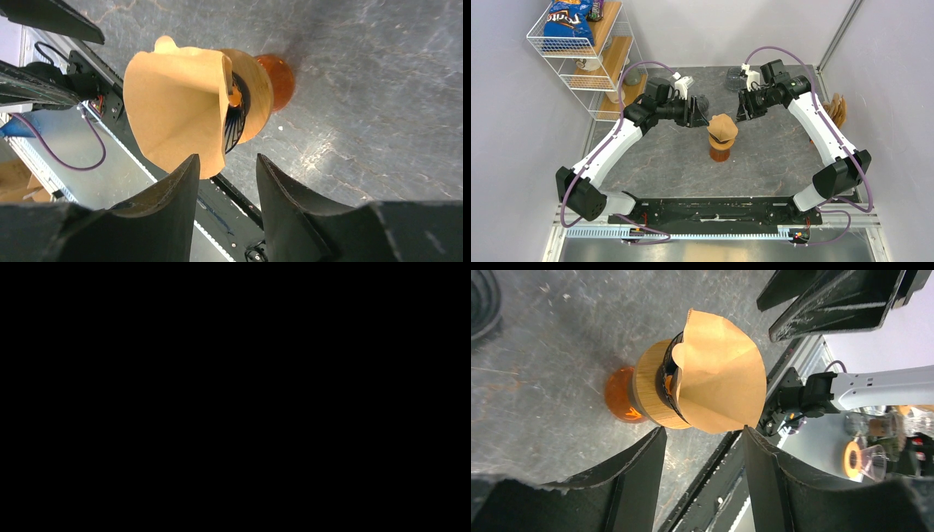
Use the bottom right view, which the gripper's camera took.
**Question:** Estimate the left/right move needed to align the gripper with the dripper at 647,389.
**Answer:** 5.8 centimetres to the left

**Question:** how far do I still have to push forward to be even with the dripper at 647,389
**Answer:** about 8.1 centimetres

